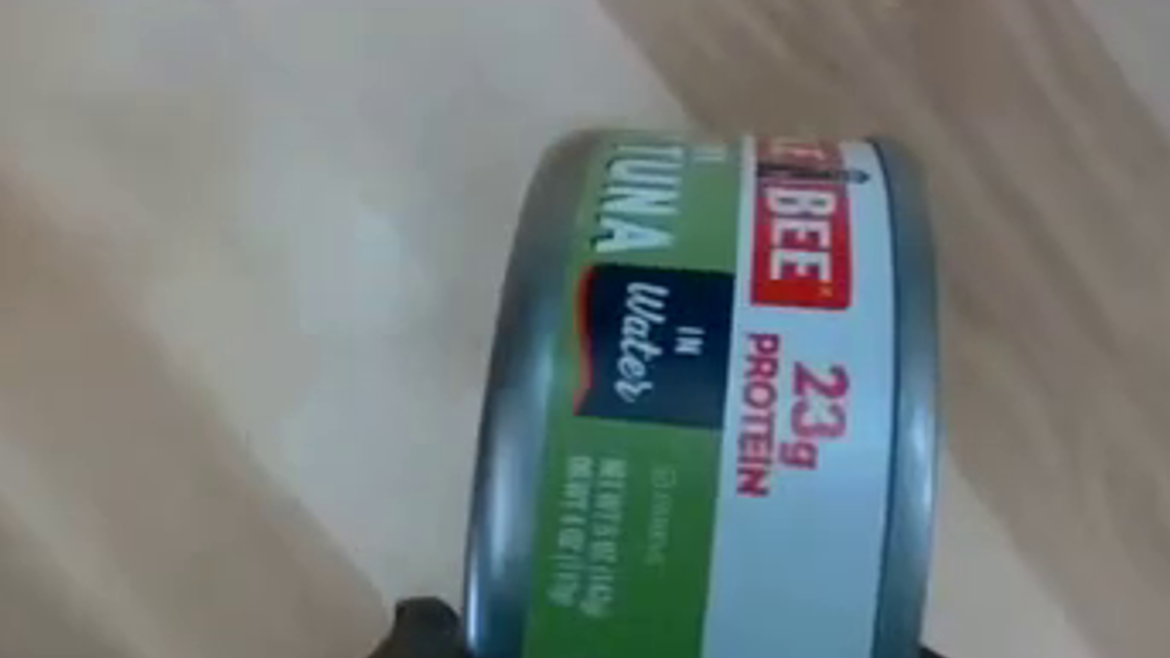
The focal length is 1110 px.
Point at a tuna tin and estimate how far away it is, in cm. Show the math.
Location: (721, 540)
Opposite edges: (470, 510), (925, 561)
Size in the image = √((925 - 470)² + (561 - 510)²) = 458 px
True size ≈ 3.3 cm
Distance from the camera = focal length · true size / size in the image = 1110 · 3.3 / 458 = 8.0 cm
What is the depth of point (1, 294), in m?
0.179
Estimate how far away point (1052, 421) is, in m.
0.153
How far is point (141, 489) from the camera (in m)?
0.186
